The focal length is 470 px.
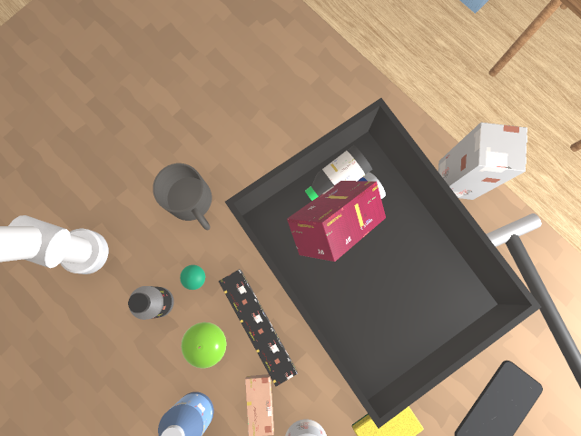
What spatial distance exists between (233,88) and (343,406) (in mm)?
600

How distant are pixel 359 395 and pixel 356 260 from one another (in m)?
0.235

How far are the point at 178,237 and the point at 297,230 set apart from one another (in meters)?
0.258

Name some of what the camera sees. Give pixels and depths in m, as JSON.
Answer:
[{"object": "box", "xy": [258, 327], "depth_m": 0.771}]

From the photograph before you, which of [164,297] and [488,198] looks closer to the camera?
[164,297]

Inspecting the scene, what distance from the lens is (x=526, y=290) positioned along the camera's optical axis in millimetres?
697

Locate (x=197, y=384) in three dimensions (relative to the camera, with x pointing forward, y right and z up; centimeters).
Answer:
(79.0, -15.7, -28.2)

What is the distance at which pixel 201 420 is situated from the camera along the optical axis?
684mm

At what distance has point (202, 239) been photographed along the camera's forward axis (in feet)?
2.728

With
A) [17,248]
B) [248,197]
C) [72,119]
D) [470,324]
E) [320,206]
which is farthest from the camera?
[72,119]

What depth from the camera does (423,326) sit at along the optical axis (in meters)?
0.802

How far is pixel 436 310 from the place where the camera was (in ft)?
2.647

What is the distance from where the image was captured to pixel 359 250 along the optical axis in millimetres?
824

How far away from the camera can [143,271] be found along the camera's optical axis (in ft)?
2.698

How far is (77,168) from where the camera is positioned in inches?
33.61

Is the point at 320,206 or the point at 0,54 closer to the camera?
the point at 320,206

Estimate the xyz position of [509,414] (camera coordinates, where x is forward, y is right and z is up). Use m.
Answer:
(0.773, 0.363, -0.325)

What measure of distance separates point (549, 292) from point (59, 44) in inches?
39.72
